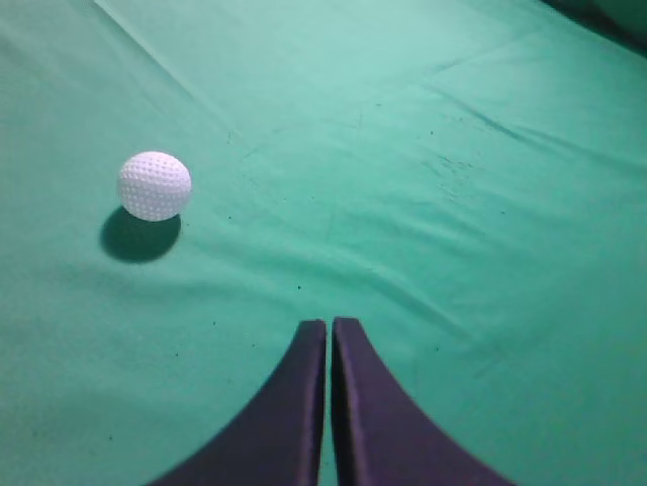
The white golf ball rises four centimetres from the table.
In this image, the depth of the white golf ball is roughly twenty-seven centimetres.
